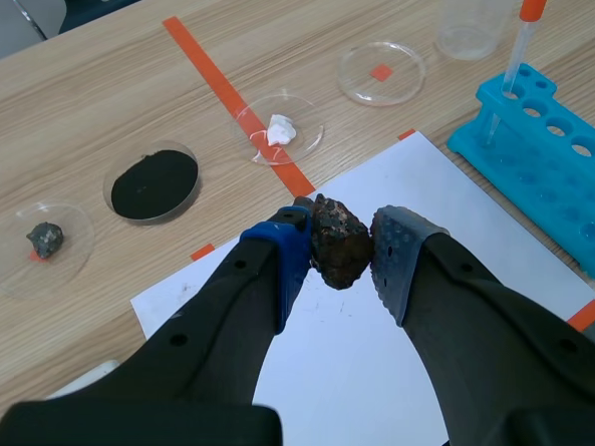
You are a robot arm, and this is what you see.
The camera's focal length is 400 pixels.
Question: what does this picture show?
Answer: it shows a gripper holding a rock-like brown lump above a tabletop set out with small dishes and a blue rack.

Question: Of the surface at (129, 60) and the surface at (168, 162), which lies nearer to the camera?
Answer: The surface at (168, 162).

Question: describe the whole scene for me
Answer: a black gripper is holding a rough brown lump over a white sheet on a light wooden table. around it are shallow round dishes, one with a grey lump, one with something white and one filled with black material. a blue rack stands on the right, and strips of orange tape mark the table.

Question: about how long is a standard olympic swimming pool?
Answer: 50 metres

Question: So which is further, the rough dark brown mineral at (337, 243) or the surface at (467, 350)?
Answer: The rough dark brown mineral at (337, 243).

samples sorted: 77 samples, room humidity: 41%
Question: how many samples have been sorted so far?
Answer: 77 samples have been sorted.

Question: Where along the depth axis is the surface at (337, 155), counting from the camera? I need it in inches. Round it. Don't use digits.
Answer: Fourteen inches.

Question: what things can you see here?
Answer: there's a gripper holding a dark brown lump, some clear round dishes, a dish of black stuff, a white sheet of paper, orange tape and a blue tube rack on a wooden table.

